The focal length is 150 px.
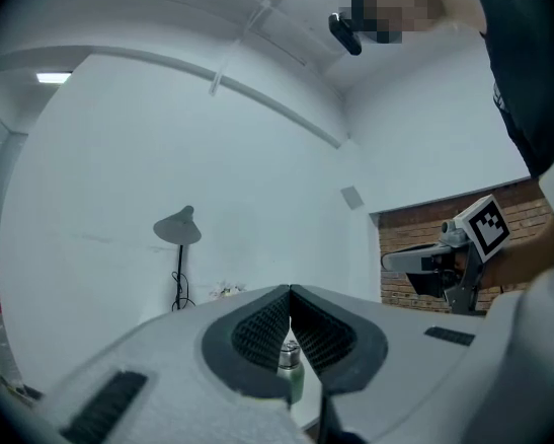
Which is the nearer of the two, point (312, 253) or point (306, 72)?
point (312, 253)

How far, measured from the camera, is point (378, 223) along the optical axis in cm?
132.3

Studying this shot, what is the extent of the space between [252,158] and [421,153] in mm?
1346

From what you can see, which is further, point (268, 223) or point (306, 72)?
point (306, 72)

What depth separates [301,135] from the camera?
116.9 centimetres

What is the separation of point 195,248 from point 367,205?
139.6 cm

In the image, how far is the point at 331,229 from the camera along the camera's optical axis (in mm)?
1196

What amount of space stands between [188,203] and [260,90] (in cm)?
97.8

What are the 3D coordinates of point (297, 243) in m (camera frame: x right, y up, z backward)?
(0.131, -0.144, -0.986)

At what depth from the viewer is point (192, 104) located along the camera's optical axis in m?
0.700

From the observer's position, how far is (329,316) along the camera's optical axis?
71mm

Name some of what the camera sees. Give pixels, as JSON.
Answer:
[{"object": "bottle", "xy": [289, 369]}]

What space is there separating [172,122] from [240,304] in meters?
0.969

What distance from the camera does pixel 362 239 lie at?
49.94 inches

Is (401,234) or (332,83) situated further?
(332,83)

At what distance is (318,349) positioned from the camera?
0.255ft

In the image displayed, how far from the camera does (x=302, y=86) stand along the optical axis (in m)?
1.214

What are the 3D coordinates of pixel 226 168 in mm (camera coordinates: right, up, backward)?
(-281, 289, -788)
